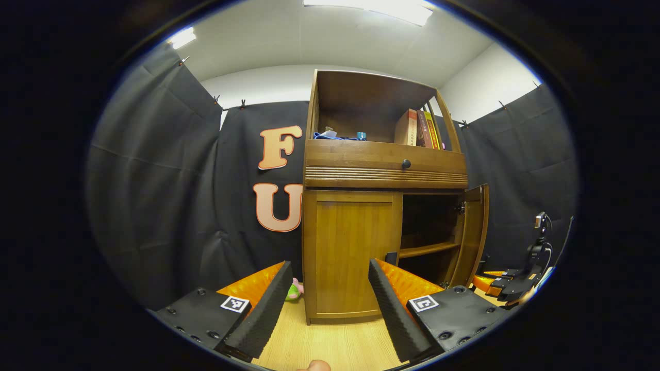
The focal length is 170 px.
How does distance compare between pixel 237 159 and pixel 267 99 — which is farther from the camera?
pixel 267 99

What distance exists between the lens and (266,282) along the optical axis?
10.0 cm

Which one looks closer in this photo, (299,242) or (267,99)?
(299,242)

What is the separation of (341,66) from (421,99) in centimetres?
189.5

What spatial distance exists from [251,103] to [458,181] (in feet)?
5.21

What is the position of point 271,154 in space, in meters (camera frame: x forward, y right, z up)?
(0.943, -0.350, 0.233)

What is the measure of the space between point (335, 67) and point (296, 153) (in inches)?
77.38

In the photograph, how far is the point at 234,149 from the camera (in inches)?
37.15

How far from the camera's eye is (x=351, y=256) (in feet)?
1.38

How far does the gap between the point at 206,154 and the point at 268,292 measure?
1044 millimetres

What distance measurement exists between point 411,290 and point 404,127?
2.552 ft

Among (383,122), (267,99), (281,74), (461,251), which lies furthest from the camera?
(281,74)

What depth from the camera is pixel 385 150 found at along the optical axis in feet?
1.47

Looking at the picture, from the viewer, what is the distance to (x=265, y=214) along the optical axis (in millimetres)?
894

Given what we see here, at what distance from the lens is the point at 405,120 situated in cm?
66.2

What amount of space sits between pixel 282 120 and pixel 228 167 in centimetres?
50.6

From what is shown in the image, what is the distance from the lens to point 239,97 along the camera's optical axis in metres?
1.30

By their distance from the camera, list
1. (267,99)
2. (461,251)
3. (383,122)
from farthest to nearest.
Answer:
1. (267,99)
2. (383,122)
3. (461,251)

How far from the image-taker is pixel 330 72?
1.871 feet

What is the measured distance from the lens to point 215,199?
0.82 metres

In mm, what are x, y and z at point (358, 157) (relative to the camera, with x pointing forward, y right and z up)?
(442, 82, 96)

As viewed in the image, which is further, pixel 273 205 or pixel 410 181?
pixel 273 205

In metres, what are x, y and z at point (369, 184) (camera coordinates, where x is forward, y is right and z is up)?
(0.432, 0.109, 0.010)
